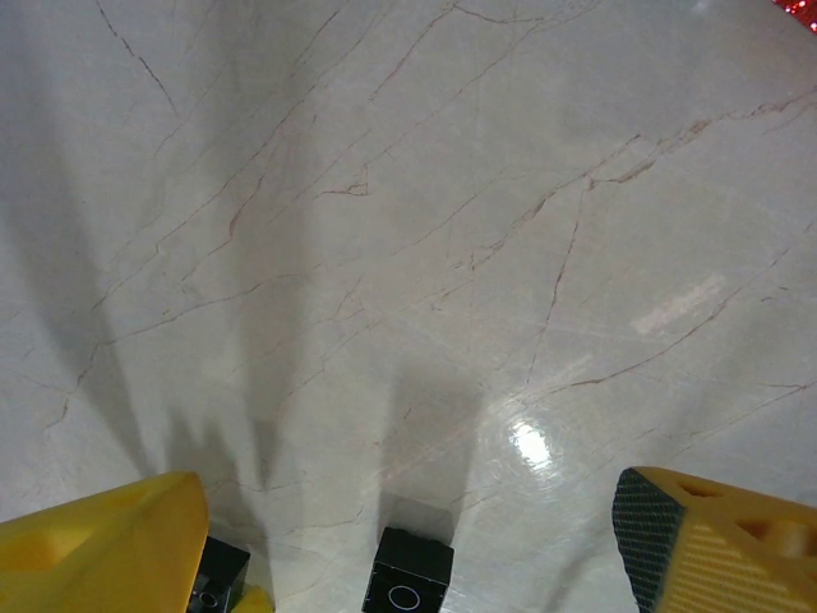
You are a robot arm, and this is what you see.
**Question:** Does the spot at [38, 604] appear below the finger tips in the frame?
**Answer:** Yes.

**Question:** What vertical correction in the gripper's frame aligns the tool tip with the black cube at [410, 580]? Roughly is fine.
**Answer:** The gripper should go 12 centimeters down.

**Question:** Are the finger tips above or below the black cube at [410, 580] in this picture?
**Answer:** In the picture, the finger tips are above the black cube at [410, 580].

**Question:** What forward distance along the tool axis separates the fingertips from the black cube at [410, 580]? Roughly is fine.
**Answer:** The black cube at [410, 580]: 7 centimeters.

